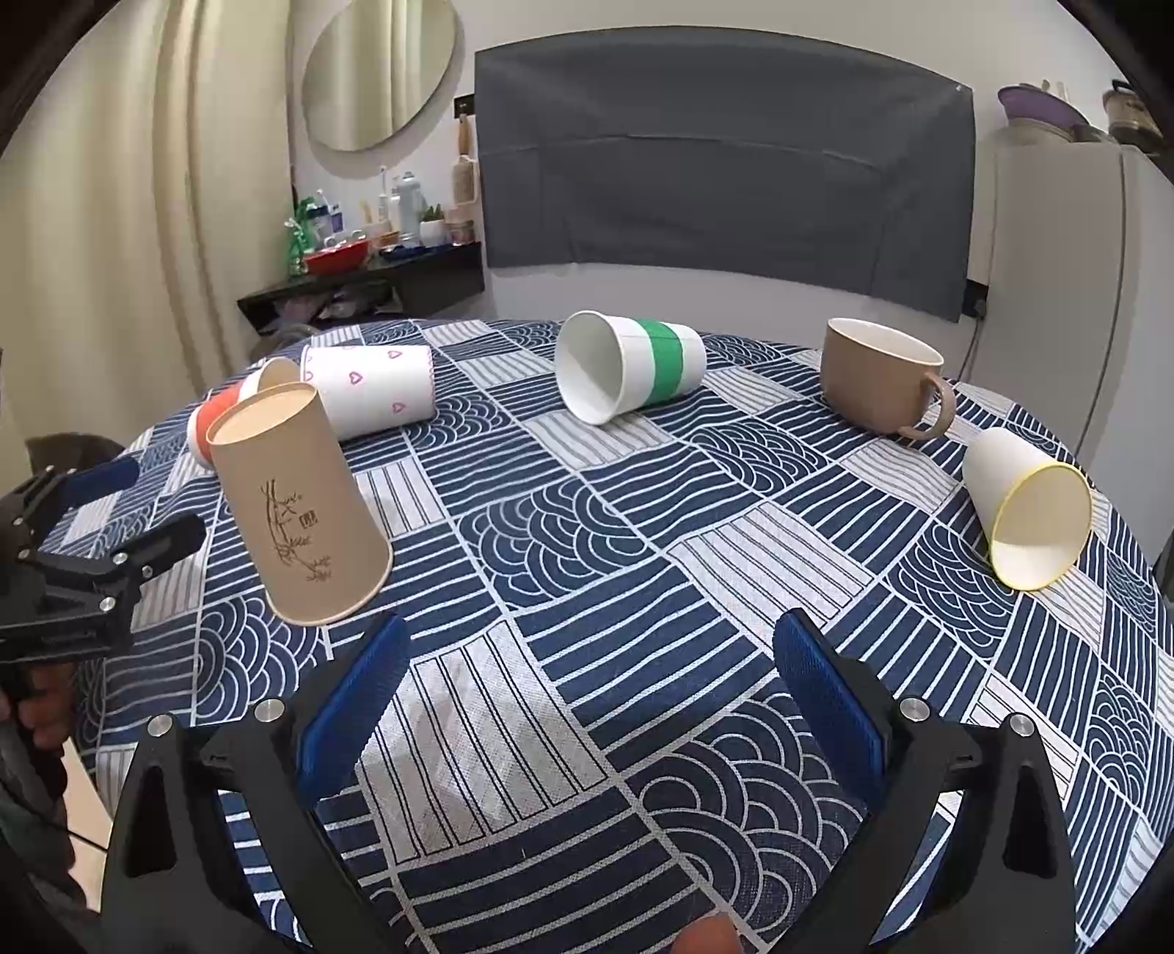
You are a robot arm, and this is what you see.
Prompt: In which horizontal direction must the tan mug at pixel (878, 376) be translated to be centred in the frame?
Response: left

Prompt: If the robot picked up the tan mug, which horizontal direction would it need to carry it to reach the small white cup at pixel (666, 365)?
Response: left

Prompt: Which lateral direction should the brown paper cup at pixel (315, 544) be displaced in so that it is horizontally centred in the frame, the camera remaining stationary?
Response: right

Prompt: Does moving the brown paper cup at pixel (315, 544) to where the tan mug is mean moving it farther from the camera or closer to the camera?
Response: farther

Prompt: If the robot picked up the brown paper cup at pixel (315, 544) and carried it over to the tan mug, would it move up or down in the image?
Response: up

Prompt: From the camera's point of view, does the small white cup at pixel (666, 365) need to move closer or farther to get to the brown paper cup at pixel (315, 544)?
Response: closer

